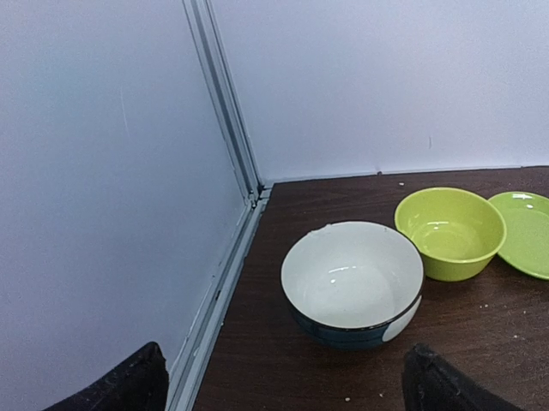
Prompt: How far is the flat green plate at (523, 232) beyond where the jaws currently end, along the gripper axis?
A) 163 mm
B) 87 mm
Response: A)

Prompt: Which direction, left or right, aligns the end effector with the lime-green bowl at (450, 232)?
A) right
B) left
Response: A)

Prompt: i need the depth for the lime-green bowl at (450, 232)
A) 280 mm
B) 170 mm
C) 760 mm
D) 461 mm
Response: A)

